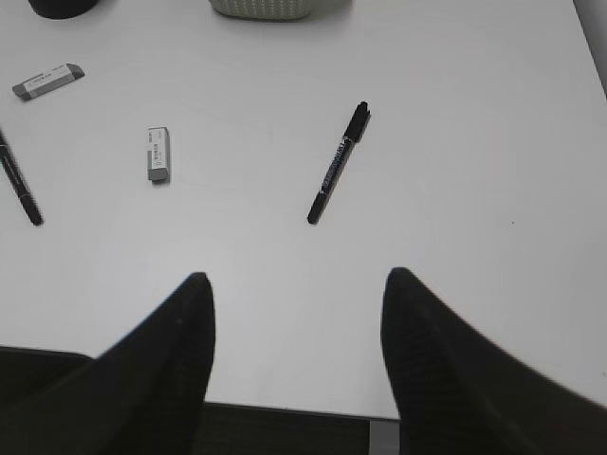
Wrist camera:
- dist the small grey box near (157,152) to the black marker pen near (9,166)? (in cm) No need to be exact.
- About 12 cm.
